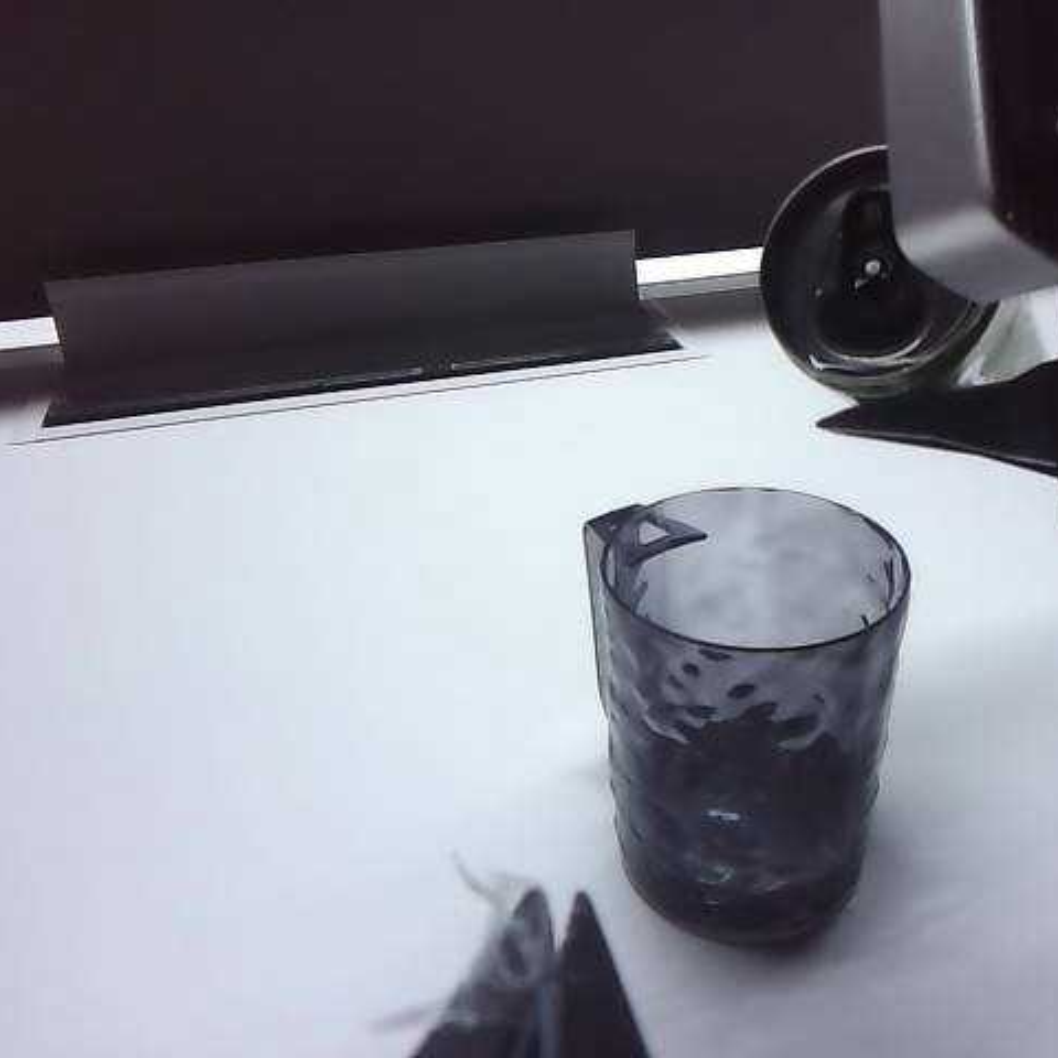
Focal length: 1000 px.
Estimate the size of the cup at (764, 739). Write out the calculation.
Actual size ≈ 12.1 cm
Edge pixels: (740, 489), (784, 941)
Size in the image = √((784 - 740)² + (941 - 489)²) = 454 px
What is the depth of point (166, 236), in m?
0.618
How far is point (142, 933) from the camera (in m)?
0.270
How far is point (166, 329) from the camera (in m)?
0.617
